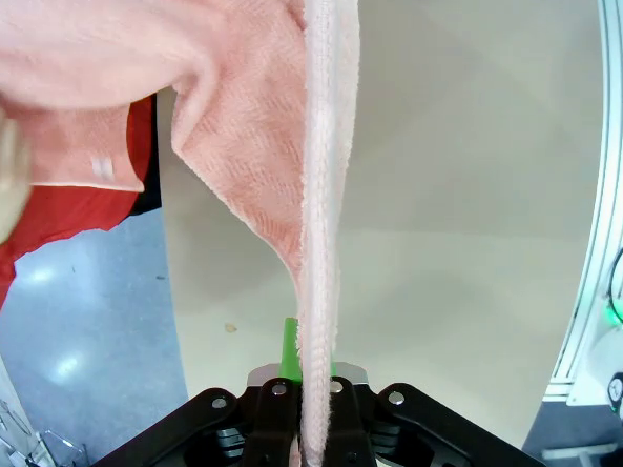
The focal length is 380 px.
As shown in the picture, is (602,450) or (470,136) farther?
(602,450)

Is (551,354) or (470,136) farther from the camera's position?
(551,354)

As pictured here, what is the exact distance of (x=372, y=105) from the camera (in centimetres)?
43.1

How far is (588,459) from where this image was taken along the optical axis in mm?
1416

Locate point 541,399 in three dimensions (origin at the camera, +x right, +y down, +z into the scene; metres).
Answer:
(0.356, 0.255, 0.475)

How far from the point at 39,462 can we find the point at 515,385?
4073mm

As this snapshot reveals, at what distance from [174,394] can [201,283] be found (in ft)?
5.477

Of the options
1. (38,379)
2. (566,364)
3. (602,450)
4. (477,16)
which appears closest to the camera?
(477,16)

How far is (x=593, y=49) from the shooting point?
339mm

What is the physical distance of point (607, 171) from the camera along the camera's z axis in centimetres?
48.9

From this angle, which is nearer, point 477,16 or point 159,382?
point 477,16

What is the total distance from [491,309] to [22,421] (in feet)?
13.425

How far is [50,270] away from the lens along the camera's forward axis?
1895 mm

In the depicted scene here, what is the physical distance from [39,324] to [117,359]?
74.7cm

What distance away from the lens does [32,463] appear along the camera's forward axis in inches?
88.14

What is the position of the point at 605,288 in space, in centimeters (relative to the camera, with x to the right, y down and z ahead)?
(53.0, 9.7, 53.6)

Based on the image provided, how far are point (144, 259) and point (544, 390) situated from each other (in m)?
1.660

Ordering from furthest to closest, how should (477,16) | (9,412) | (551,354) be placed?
(9,412) → (551,354) → (477,16)

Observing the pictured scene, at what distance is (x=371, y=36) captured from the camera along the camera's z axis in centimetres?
40.7

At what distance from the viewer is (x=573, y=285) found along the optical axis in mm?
423

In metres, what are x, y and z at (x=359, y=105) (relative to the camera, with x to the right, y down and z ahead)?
(0.058, -0.152, 0.434)

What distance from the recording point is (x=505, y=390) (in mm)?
485

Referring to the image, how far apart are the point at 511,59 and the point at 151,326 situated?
6.151ft
